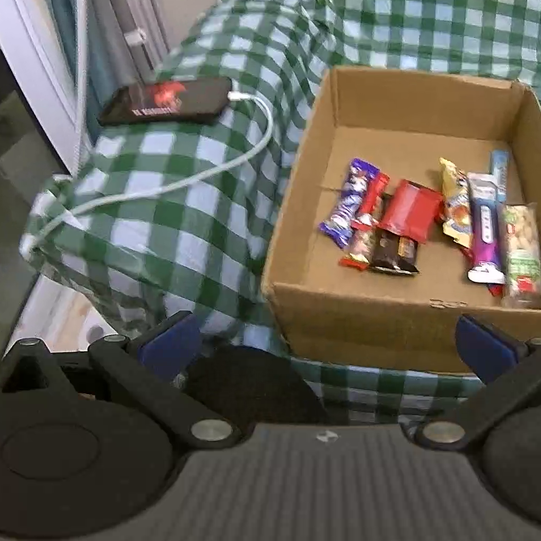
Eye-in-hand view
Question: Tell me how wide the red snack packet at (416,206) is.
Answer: 2.0in

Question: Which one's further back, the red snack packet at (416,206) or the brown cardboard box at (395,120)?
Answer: the brown cardboard box

